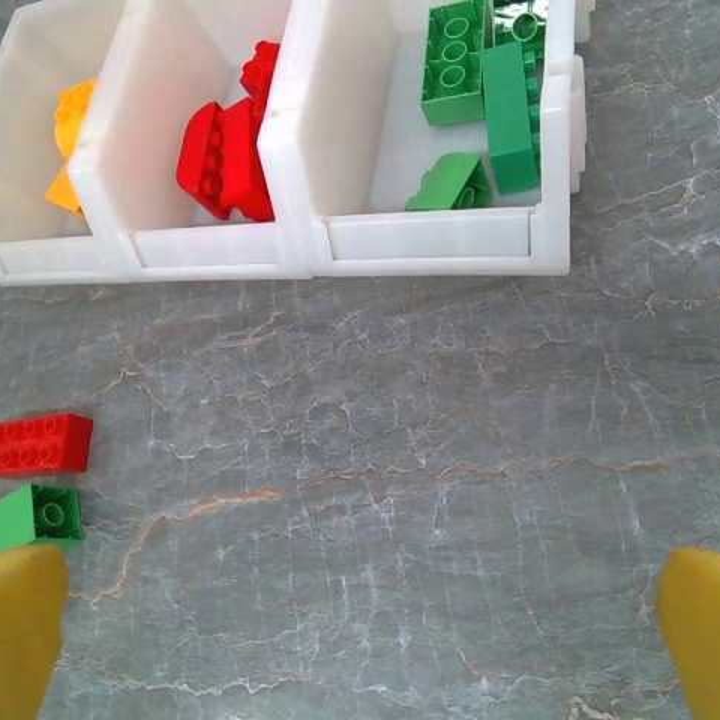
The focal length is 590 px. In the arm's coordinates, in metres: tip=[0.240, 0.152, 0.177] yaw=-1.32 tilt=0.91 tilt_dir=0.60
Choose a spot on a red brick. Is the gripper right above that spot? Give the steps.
Red brick: pixel (38, 441)
Spot straight below the gripper: (532, 582)
Offset right in the picture ≈ -0.266 m
Offset up in the picture ≈ 0.077 m
Picture right, in the arm's axes = (cos(yaw), sin(yaw)) = (cos(-1.32), sin(-1.32)) = (0.248, -0.969)
Picture up, in the arm's axes = (-sin(yaw), cos(yaw)) = (0.969, 0.248)
Move = offset right × picture right + offset up × picture up = -0.266 × (0.248, -0.969) + 0.077 × (0.969, 0.248) = (0.009, 0.277) m
New position = tip + move = (0.240, 0.152) + (0.009, 0.277) = (0.249, 0.429) m
Distance to move = √(0.009² + 0.277²) = 0.277 m
Lined up (within 0.02 m)? 0.277 ≥ 0.02, so no
